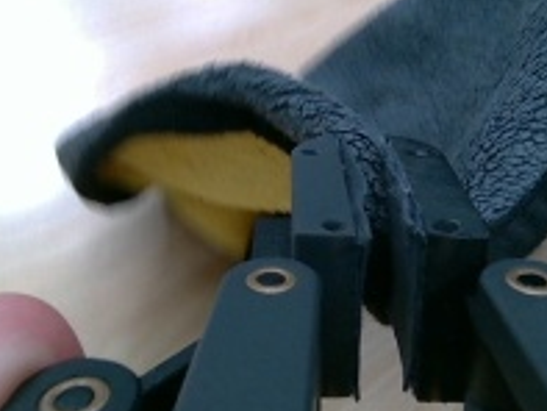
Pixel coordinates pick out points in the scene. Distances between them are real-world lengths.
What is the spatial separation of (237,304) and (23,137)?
0.968 feet

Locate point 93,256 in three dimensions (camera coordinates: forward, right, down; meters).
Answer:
(0.275, -0.080, 0.023)

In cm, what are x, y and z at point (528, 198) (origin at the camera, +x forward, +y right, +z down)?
(9.8, 4.3, -0.1)

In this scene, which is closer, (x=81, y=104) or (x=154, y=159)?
(x=154, y=159)

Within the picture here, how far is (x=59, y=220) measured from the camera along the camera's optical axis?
11.38 inches

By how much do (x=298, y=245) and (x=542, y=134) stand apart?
0.057 metres

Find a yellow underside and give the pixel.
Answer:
(201, 170)

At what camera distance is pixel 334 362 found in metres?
0.083

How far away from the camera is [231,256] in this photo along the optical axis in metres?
0.278

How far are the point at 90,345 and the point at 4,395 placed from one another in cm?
19.1

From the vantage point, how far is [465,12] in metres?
0.185

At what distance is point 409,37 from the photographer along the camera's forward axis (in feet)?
0.648

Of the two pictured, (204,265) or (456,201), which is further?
(204,265)

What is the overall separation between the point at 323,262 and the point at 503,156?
0.051 m

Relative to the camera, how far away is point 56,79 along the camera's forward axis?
1.211ft

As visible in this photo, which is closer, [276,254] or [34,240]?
[276,254]

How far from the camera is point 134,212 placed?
0.295 meters

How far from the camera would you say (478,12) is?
0.181 m
